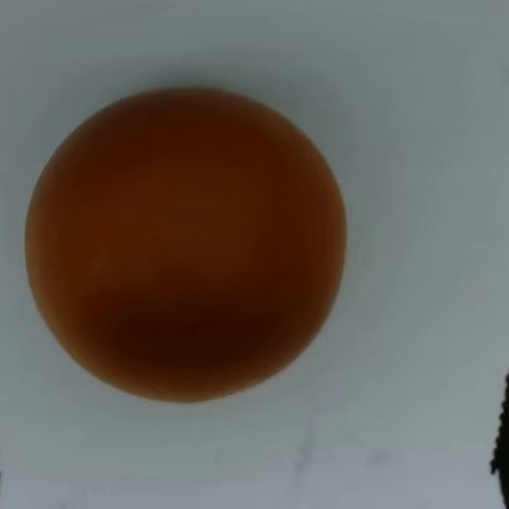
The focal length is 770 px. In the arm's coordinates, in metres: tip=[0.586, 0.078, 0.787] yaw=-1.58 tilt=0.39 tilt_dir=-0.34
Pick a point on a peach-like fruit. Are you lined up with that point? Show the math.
Peach-like fruit: pixel (186, 241)
Going straight down, the gripper lands at: (211, 331)
Offset right in the image ≈ -0.009 m
Offset up in the image ≈ 0.024 m
Image right, in the arm's axes = (cos(yaw), sin(yaw)) = (cos(-1.58), sin(-1.58)) = (-0.009, -1.000)
Image up, in the arm's axes = (-sin(yaw), cos(yaw)) = (1.000, -0.009)
Move = offset right · image right + offset up · image up = -0.009 · (-0.009, -1.000) + 0.024 · (1.000, -0.009) = (0.024, 0.009) m
Goal = tip + move = (0.586, 0.078) + (0.024, 0.009) = (0.610, 0.087) m
Length of the move = √(0.024² + 0.009²) = 0.026 m
Lined up (within 0.02 m)? 0.026 ≥ 0.02, so no
